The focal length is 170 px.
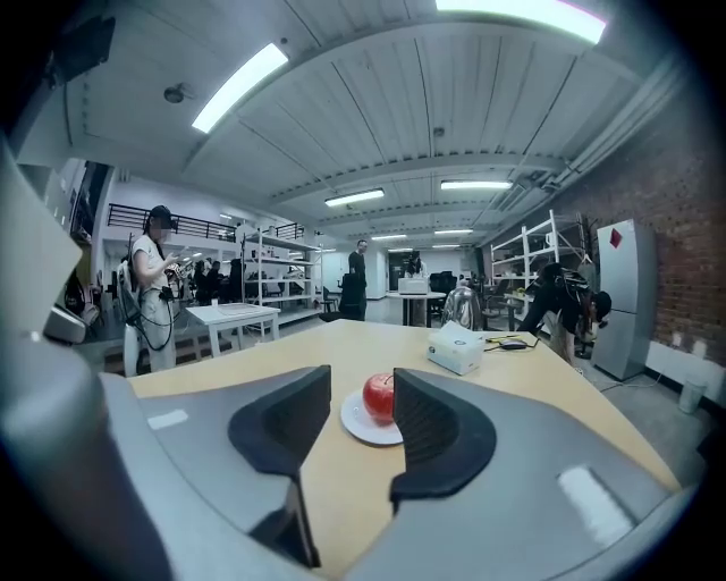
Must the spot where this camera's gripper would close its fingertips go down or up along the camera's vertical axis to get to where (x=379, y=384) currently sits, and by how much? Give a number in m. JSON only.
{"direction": "down", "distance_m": 0.102}

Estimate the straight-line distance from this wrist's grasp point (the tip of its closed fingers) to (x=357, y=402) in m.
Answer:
0.25

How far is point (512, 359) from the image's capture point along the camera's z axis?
0.39 metres

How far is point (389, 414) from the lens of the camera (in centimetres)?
21.5

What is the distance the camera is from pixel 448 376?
36.9 cm

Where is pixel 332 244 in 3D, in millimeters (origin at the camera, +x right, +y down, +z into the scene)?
(-1058, -1362, 5738)

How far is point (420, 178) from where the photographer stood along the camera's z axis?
2.82 meters

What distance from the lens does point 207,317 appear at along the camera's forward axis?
3.030 feet

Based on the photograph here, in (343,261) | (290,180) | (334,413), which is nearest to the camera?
(334,413)

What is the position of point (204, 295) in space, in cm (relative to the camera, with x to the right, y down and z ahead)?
(-362.0, 26.0, 307.4)

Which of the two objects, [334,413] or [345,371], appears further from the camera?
[345,371]

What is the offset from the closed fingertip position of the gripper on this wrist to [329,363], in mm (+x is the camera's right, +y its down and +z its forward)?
(-92, 178, 359)

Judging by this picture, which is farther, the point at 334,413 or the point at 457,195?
the point at 457,195

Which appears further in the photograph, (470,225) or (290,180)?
(470,225)

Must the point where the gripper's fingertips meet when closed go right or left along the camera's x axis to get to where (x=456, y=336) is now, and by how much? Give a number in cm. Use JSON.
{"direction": "right", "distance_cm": 25.8}

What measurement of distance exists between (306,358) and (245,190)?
146.92 inches

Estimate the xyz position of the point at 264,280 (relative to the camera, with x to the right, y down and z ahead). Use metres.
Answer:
(-1.768, -0.060, 2.818)

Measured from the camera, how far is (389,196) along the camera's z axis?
3592 mm

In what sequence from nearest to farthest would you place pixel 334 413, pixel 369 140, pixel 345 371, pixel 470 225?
pixel 334 413 < pixel 345 371 < pixel 369 140 < pixel 470 225

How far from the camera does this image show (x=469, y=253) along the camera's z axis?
15.413 feet

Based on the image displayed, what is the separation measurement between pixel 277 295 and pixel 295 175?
2682 mm

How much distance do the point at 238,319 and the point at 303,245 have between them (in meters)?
3.02

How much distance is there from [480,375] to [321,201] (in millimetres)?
4203

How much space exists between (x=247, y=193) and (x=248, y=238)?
934 millimetres

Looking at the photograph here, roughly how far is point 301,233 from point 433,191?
5.80 metres

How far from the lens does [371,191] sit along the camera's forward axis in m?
2.73

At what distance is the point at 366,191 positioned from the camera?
2.77 m
